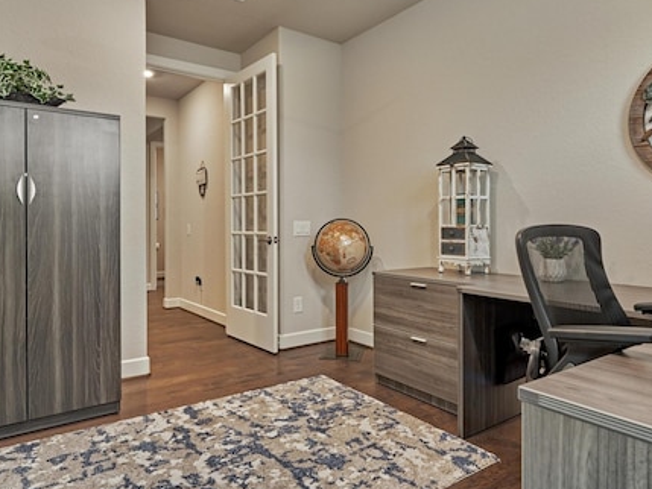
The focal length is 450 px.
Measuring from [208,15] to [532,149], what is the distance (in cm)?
273

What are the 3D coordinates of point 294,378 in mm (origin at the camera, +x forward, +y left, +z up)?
(3220, 238, -955)

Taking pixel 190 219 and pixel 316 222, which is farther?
pixel 190 219

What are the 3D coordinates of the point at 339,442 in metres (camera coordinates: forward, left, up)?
(2.27, -0.06, -0.98)

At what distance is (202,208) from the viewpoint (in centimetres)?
535

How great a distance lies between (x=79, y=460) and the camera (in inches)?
80.2

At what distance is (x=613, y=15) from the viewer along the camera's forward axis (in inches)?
98.0

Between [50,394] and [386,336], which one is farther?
[386,336]

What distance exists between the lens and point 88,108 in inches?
115

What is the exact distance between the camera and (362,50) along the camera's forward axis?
4.07m

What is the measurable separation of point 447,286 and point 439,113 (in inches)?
59.4

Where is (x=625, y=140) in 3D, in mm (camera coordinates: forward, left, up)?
(2481, -1585, 560)

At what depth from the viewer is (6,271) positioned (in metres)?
2.23

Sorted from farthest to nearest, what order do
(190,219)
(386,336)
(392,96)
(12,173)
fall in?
1. (190,219)
2. (392,96)
3. (386,336)
4. (12,173)

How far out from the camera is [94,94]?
296 cm

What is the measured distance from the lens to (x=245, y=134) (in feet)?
13.8

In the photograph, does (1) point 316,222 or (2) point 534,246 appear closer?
(2) point 534,246

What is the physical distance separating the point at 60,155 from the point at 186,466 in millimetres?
1749

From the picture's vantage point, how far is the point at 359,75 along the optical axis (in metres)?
4.12

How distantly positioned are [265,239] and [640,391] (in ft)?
10.7

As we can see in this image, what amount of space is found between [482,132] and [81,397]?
303 centimetres

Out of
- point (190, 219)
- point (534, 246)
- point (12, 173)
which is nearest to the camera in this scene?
point (534, 246)

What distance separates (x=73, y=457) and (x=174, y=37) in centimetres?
352
